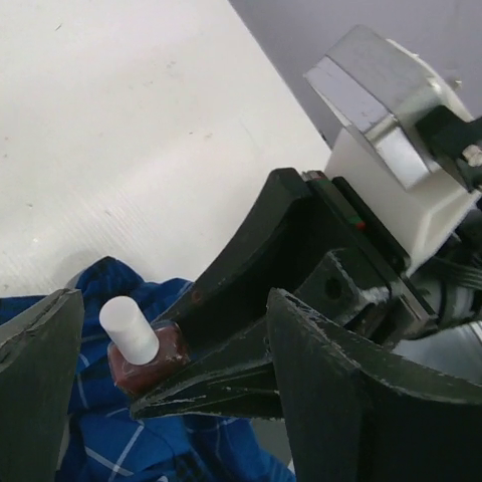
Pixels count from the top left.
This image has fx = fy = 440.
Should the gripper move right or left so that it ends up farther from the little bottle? right
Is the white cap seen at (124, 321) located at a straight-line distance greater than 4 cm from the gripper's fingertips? no
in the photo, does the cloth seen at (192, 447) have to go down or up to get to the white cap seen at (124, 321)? up
